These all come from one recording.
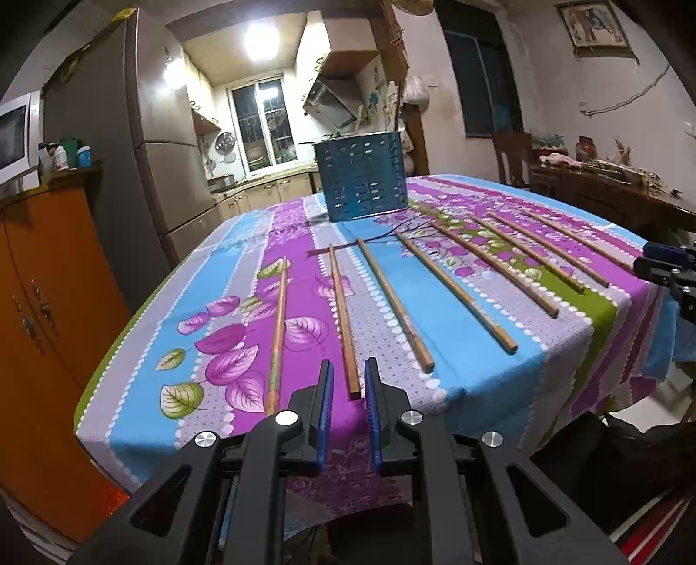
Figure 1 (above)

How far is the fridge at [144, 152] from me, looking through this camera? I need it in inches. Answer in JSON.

{"answer_in": 24.0}

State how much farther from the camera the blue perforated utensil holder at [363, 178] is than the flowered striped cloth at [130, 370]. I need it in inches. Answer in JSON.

{"answer_in": 8.8}

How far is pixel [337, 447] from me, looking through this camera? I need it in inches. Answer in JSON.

{"answer_in": 4.9}

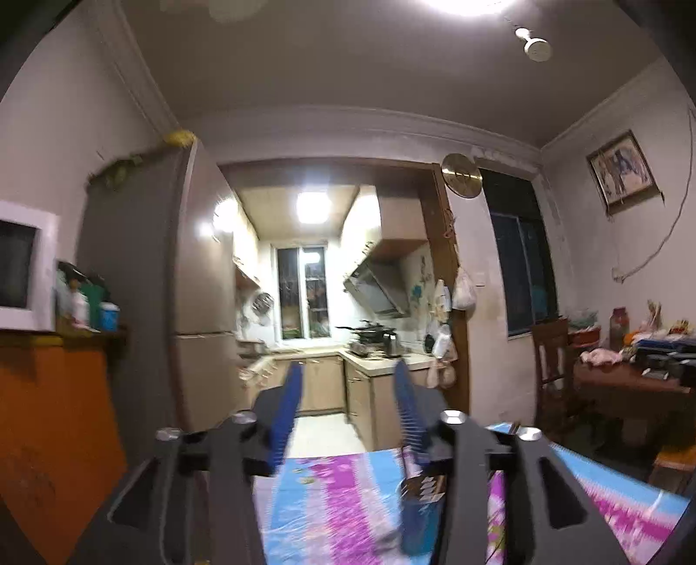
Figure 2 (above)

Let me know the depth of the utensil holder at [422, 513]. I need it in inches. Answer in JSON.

{"answer_in": 10.6}

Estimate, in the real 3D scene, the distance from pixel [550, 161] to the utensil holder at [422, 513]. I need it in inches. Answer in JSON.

{"answer_in": 112.9}

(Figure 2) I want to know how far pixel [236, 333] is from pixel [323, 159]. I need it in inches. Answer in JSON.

{"answer_in": 45.4}

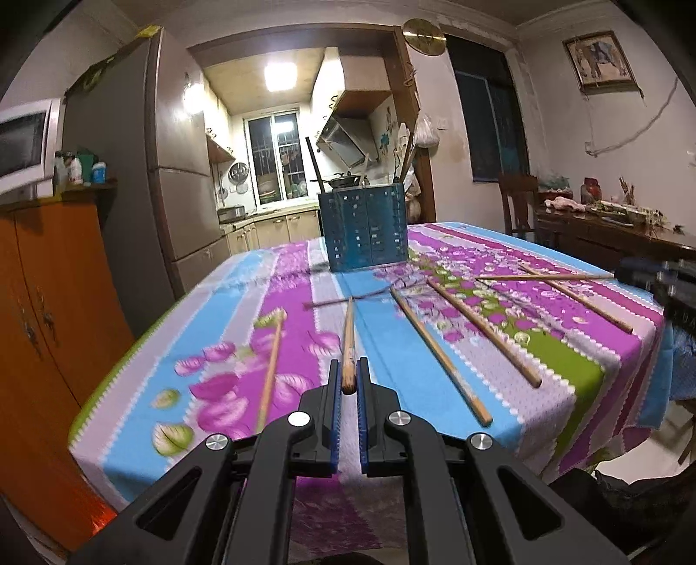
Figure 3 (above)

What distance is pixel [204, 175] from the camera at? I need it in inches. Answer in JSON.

{"answer_in": 43.6}

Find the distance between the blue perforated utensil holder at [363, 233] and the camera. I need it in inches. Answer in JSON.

{"answer_in": 17.3}

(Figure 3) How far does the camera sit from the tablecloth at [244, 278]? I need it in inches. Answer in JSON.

{"answer_in": 20.5}

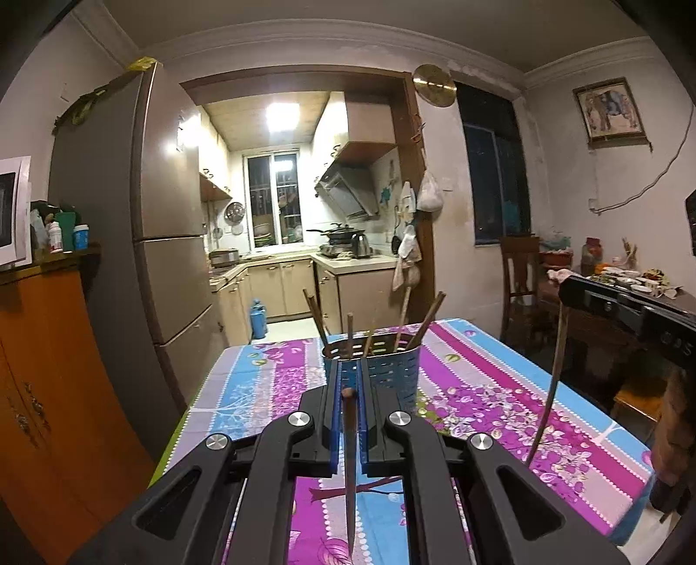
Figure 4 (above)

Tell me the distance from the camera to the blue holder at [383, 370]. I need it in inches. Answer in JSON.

{"answer_in": 14.8}

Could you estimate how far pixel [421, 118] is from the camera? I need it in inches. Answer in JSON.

{"answer_in": 55.5}

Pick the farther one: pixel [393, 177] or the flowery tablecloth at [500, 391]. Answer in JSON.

{"answer": "pixel [393, 177]"}

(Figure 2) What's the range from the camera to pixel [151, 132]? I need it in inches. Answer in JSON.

{"answer_in": 44.5}

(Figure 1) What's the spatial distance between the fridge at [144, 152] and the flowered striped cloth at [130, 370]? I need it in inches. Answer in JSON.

{"answer_in": 33.3}

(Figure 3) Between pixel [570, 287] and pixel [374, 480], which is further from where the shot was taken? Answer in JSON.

{"answer": "pixel [570, 287]"}

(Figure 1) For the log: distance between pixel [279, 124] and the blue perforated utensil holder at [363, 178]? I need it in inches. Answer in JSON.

{"answer_in": 138.6}

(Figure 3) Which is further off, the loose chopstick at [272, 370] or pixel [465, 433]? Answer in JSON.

{"answer": "loose chopstick at [272, 370]"}

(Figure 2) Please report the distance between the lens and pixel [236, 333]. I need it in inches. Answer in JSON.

{"answer_in": 47.8}

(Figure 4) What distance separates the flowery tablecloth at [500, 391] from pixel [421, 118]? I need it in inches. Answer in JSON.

{"answer_in": 65.3}

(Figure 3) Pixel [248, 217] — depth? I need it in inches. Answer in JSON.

{"answer_in": 120.4}

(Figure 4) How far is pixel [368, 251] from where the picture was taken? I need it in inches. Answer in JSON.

{"answer_in": 87.6}

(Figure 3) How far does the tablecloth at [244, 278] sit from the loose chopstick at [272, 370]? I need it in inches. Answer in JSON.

{"answer_in": 13.6}

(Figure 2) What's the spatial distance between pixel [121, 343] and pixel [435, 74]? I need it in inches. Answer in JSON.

{"answer_in": 83.0}

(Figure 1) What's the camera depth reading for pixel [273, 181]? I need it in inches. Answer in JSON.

{"answer_in": 114.6}

